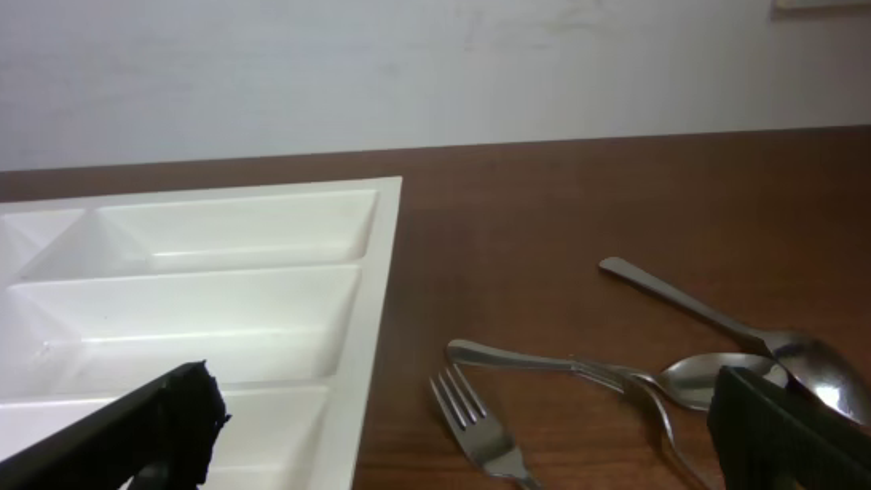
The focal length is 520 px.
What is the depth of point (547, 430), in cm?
28.0
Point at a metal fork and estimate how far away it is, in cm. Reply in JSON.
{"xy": [487, 442], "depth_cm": 27.5}
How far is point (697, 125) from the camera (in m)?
0.625
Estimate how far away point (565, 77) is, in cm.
59.8
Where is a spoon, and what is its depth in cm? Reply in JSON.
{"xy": [809, 359], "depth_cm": 31.2}
